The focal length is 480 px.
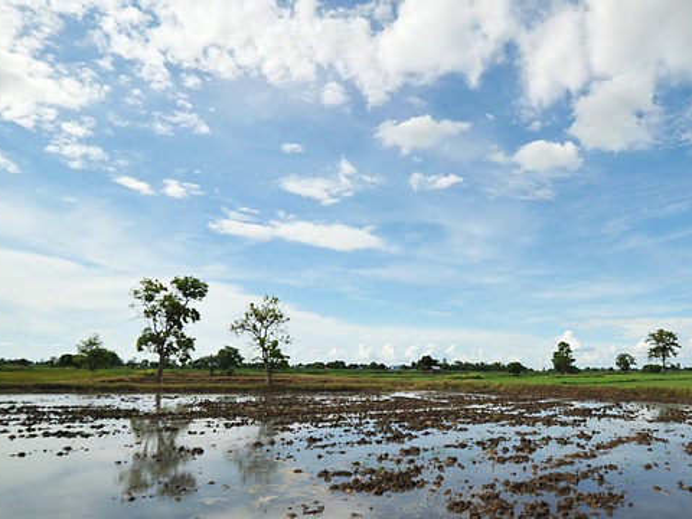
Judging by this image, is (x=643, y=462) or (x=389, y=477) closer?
(x=389, y=477)

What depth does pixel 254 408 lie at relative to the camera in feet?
146

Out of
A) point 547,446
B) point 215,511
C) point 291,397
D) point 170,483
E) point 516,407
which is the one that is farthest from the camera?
point 291,397

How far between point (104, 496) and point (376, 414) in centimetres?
2721

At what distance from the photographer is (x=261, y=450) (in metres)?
23.8

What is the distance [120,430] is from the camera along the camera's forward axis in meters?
30.2

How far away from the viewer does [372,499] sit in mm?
15483

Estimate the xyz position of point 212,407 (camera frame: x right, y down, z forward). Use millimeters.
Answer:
(-12551, 14005, 45422)

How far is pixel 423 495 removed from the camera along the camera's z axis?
1601 cm

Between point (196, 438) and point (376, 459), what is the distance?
37.3 feet

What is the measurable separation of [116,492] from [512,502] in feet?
43.2

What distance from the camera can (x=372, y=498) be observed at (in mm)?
15639

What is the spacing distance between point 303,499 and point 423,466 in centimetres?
667

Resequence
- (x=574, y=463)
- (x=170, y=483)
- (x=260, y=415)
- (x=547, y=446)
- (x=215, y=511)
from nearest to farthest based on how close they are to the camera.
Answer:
(x=215, y=511) < (x=170, y=483) < (x=574, y=463) < (x=547, y=446) < (x=260, y=415)

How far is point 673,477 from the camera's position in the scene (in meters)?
18.4

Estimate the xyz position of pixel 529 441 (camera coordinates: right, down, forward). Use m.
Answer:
(9.82, 9.78, 25.67)

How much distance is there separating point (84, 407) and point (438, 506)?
39.2 meters

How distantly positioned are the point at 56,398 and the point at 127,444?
116 ft

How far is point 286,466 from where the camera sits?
2035cm

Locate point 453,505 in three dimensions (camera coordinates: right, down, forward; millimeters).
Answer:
(3281, 7526, 14679)

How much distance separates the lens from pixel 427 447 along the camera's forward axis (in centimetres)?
2484

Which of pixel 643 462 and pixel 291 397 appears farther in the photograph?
pixel 291 397

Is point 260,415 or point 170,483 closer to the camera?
point 170,483
